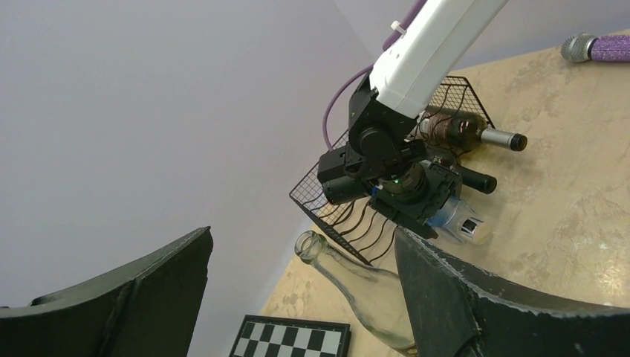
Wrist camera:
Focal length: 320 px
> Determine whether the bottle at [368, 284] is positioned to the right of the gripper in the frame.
Yes.
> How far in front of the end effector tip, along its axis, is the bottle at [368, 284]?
6.7 cm.
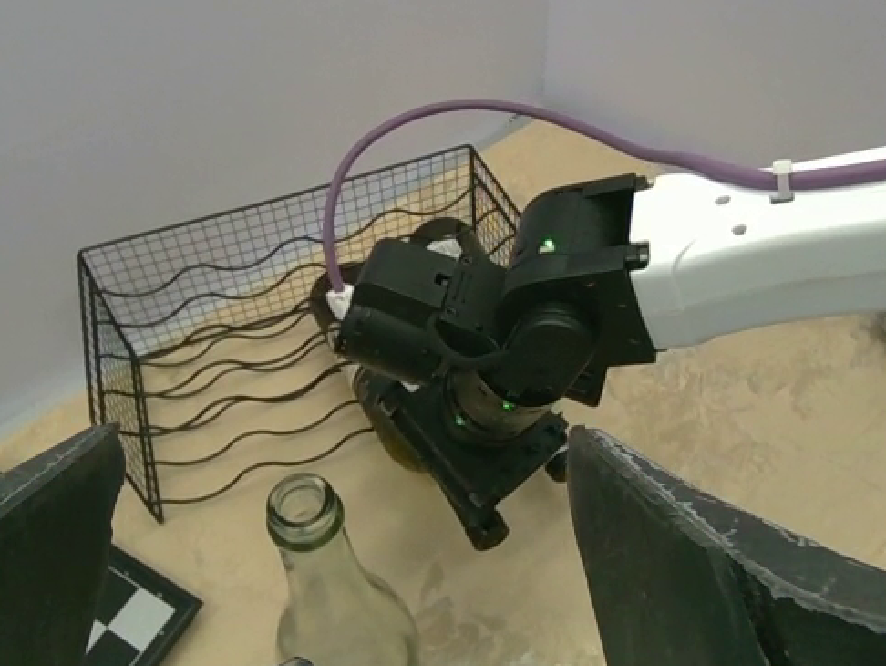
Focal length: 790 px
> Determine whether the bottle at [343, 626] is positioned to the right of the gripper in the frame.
No.
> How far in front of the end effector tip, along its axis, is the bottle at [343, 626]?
5.5 cm.
